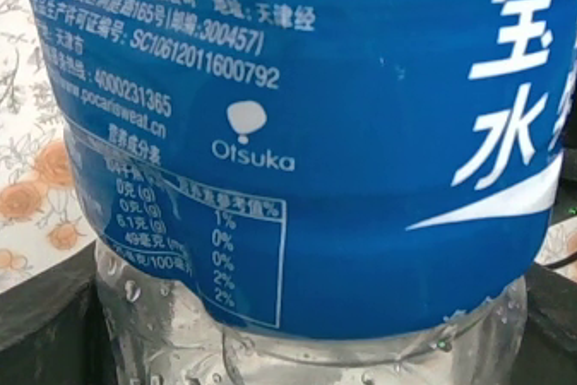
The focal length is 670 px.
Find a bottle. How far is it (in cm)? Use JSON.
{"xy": [309, 67], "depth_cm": 5.8}
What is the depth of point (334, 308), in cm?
6.7
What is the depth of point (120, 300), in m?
0.089
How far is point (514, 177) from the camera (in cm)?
6.8
